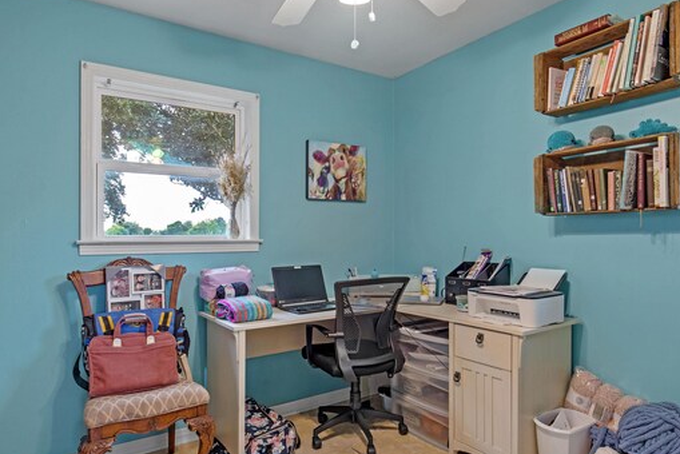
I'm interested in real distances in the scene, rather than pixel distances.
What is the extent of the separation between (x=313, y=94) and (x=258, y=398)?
2.14 meters

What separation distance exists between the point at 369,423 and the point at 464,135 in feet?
6.54

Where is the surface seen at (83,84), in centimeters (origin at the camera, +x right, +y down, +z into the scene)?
(-135, -75, 244)

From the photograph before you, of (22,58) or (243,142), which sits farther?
(243,142)

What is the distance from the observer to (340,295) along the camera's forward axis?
8.01 feet

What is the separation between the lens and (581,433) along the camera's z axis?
6.71 ft

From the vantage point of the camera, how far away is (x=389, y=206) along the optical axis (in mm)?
3676

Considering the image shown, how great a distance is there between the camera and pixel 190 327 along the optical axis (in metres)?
2.72

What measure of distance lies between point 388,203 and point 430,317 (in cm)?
131

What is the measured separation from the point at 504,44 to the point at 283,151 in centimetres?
154

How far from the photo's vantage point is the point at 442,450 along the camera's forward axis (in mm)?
2523

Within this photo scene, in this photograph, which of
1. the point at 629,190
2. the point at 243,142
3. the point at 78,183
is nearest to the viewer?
the point at 629,190

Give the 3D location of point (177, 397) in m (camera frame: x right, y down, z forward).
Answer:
(-0.74, 0.77, 2.04)

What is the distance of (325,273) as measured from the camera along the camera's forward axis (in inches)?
131

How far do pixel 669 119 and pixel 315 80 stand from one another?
2135 millimetres

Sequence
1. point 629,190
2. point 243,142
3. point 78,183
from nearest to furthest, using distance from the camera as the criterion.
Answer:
point 629,190 → point 78,183 → point 243,142

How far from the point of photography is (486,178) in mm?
2927

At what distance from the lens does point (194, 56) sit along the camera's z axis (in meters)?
2.79

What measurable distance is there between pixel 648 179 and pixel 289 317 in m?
1.88

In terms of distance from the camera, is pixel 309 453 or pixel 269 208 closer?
pixel 309 453

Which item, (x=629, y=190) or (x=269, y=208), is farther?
(x=269, y=208)

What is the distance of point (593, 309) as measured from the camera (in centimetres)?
235

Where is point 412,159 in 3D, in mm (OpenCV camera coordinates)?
(553, -514, 3517)
